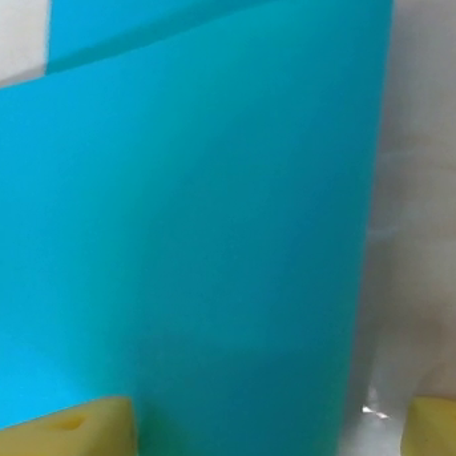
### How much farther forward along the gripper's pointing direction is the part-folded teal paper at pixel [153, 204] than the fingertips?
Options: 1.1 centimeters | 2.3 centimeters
2.3 centimeters

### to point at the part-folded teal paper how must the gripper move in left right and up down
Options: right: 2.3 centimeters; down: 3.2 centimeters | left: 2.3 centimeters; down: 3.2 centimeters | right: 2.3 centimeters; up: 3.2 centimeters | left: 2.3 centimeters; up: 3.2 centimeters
left: 2.3 centimeters; up: 3.2 centimeters

